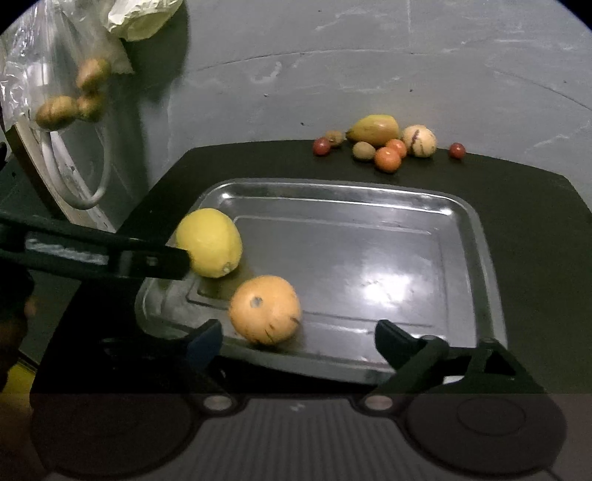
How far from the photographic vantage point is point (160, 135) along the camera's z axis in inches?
16.83

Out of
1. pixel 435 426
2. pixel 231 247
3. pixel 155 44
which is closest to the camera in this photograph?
pixel 435 426

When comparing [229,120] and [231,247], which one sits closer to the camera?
[231,247]

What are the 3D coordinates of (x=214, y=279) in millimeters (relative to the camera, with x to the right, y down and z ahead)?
(-80, 20, 240)

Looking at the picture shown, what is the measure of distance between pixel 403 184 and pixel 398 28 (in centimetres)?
20.8

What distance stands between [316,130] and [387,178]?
14.4 centimetres

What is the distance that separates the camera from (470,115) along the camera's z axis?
0.299m

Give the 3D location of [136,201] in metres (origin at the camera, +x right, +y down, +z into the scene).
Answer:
(-0.404, -0.136, 0.573)

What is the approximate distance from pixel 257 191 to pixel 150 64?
31.4cm

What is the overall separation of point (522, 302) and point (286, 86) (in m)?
0.384

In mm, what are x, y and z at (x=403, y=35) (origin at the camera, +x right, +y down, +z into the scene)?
(125, -277, 246)

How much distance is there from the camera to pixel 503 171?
30.3 cm

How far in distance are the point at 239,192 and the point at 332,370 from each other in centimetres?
22.8

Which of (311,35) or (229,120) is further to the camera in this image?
(229,120)

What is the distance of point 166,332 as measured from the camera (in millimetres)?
199

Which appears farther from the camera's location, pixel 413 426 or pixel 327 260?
pixel 327 260

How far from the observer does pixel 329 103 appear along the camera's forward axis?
1.125 ft

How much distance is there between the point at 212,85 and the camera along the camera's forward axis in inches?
13.64

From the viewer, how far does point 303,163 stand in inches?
13.56

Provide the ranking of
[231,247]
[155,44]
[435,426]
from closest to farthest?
[435,426]
[231,247]
[155,44]

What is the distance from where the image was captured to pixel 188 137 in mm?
423

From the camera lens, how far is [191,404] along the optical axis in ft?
0.171

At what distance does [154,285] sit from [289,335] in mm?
143
